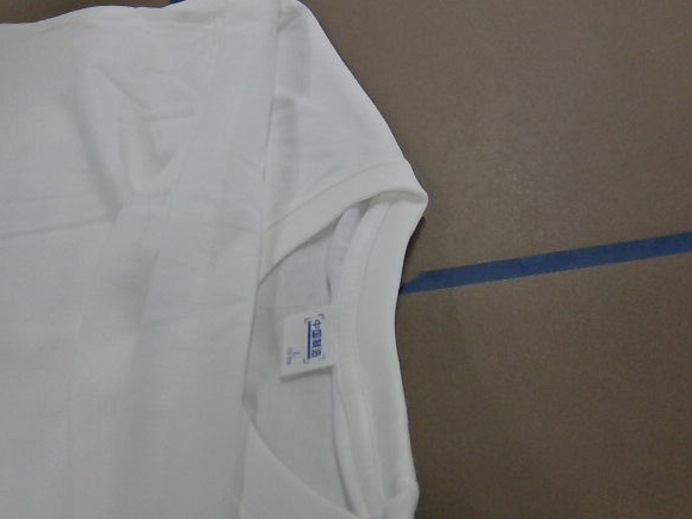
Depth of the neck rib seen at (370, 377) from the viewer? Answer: Somewhere near 22.5cm.
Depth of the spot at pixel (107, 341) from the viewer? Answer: Somewhere near 25.8cm.
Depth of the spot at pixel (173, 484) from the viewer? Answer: Somewhere near 21.7cm.
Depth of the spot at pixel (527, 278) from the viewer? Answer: Somewhere near 24.8cm.
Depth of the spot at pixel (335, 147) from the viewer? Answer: Somewhere near 30.1cm.
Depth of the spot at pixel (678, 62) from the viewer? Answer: Somewhere near 30.3cm.
